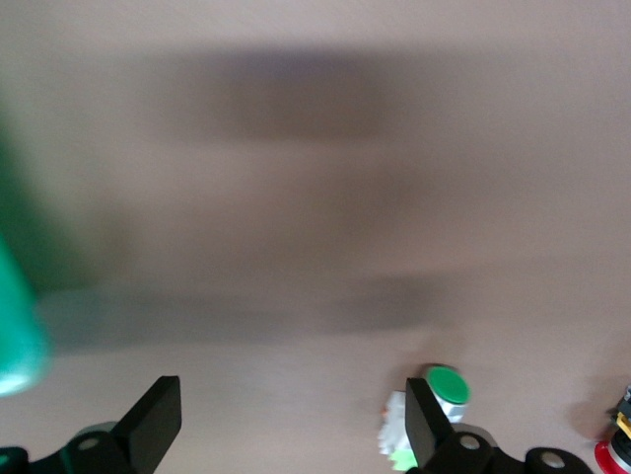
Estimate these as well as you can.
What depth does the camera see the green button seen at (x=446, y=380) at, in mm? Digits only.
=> 216
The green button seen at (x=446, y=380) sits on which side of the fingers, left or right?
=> right
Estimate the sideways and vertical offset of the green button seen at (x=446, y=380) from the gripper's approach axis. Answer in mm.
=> right: 83; down: 21
